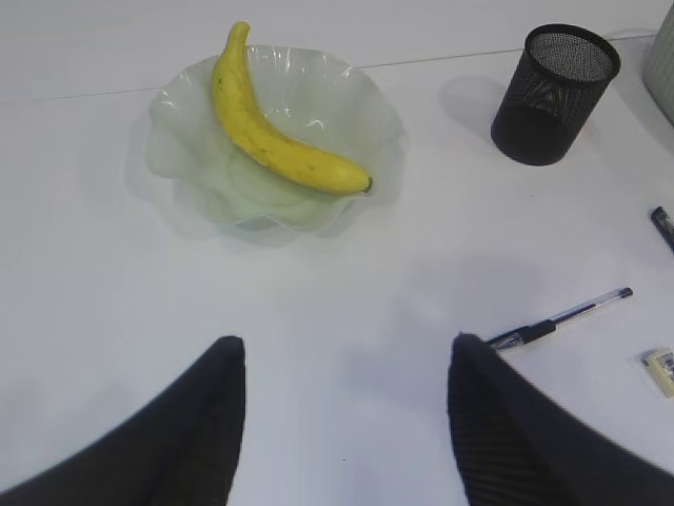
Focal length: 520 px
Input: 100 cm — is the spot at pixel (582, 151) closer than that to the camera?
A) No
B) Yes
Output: B) Yes
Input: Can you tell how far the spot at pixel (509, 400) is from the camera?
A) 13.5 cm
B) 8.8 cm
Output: B) 8.8 cm
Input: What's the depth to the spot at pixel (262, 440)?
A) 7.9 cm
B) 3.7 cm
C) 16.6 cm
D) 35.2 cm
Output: D) 35.2 cm
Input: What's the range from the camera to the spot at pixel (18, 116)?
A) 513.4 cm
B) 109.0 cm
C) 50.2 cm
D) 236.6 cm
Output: C) 50.2 cm
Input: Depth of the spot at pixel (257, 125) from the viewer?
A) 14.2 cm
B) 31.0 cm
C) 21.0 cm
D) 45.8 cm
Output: D) 45.8 cm
